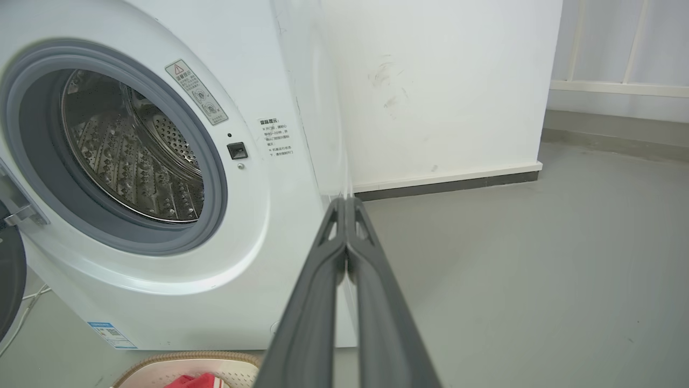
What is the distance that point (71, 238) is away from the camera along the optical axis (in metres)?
0.466

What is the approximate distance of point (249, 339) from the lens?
1.871 ft

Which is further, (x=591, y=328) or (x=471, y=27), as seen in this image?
(x=471, y=27)

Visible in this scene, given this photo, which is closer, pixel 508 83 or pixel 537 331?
pixel 537 331

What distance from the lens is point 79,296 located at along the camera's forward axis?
521 mm

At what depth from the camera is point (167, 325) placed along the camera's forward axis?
1.828 ft

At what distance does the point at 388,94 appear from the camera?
892 mm

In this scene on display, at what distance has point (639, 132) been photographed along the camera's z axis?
3.467 ft

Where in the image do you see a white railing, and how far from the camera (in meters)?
[619,87], 1.099 meters

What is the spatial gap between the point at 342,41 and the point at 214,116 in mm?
636

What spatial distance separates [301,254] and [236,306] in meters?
0.203

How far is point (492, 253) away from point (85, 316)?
3.321ft

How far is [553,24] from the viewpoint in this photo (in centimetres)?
75.6

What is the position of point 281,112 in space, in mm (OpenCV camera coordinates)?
(-72, -90, 308)

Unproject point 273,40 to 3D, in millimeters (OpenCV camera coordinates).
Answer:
(-72, -154, 271)

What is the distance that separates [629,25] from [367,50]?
1133 millimetres

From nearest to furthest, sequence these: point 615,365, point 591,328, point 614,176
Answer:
point 615,365 < point 591,328 < point 614,176

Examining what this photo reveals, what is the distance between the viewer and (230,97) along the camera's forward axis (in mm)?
301
